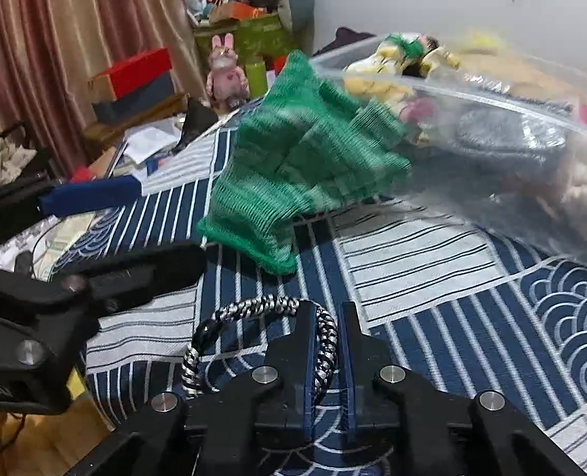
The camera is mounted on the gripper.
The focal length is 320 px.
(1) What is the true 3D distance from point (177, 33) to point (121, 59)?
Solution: About 0.326 meters.
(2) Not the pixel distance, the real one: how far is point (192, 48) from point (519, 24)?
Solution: About 1.593 meters.
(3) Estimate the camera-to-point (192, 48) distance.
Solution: About 1.443 meters.
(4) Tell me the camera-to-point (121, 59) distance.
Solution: About 1.333 meters.
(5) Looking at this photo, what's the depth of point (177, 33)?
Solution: About 1.361 meters.
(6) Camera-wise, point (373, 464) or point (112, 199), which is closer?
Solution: Point (373, 464).
